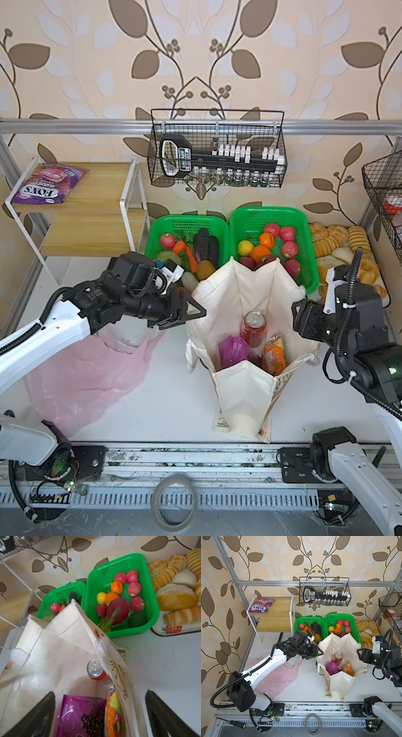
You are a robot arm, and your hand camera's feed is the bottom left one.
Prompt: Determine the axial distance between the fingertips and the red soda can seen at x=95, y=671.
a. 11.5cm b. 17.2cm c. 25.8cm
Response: b.

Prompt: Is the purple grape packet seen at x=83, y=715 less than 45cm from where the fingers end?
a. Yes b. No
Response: a.

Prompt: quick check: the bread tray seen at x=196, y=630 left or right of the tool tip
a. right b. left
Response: a.

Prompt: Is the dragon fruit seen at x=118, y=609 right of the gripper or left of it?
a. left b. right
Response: b.

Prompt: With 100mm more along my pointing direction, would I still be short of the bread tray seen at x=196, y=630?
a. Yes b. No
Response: a.

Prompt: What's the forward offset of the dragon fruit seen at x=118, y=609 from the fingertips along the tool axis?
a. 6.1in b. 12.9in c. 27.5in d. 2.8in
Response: b.

